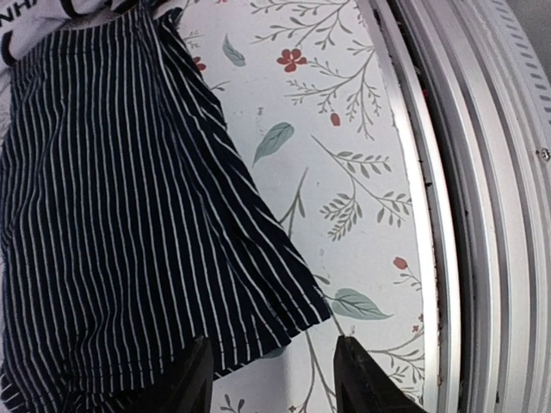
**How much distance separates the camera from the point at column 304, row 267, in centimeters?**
The point at column 304, row 267 lies at roughly 14.3 centimeters from the camera.

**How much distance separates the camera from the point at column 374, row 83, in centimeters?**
The point at column 374, row 83 lies at roughly 16.5 centimeters from the camera.

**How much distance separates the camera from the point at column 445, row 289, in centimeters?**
The point at column 445, row 289 lies at roughly 15.3 centimeters from the camera.

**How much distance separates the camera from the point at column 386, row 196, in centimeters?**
The point at column 386, row 196 lies at roughly 15.2 centimeters from the camera.

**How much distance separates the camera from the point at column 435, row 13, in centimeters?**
The point at column 435, row 13 lies at roughly 17.7 centimeters from the camera.

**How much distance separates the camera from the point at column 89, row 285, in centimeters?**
The point at column 89, row 285 lies at roughly 13.9 centimeters from the camera.

